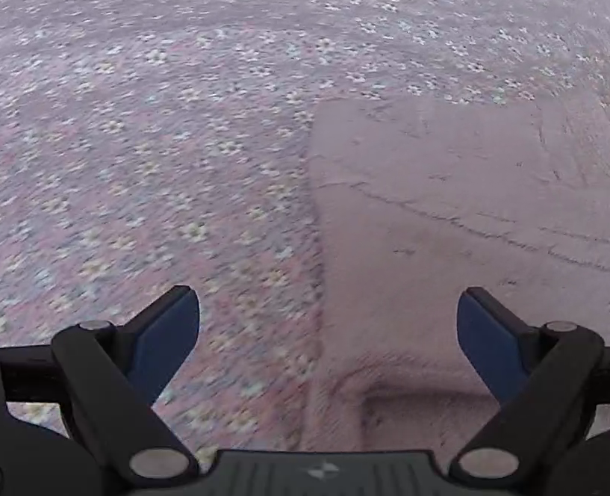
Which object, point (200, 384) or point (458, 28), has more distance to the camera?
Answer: point (458, 28)
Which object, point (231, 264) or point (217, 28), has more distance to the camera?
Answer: point (217, 28)
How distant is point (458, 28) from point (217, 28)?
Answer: about 19 centimetres
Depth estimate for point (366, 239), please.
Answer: about 25 centimetres
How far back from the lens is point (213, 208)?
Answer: about 27 centimetres
